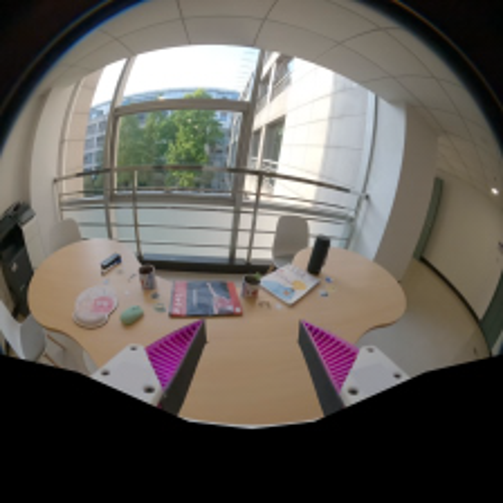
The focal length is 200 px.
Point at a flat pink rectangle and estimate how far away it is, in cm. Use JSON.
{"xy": [207, 297], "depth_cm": 77.1}
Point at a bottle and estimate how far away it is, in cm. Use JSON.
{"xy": [317, 254], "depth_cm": 101.2}
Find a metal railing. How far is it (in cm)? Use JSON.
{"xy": [203, 207], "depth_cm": 199.1}
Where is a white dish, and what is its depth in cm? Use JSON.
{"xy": [95, 308], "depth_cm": 56.0}
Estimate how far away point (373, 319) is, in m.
0.755
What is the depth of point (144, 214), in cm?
188.5
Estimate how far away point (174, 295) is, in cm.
74.2
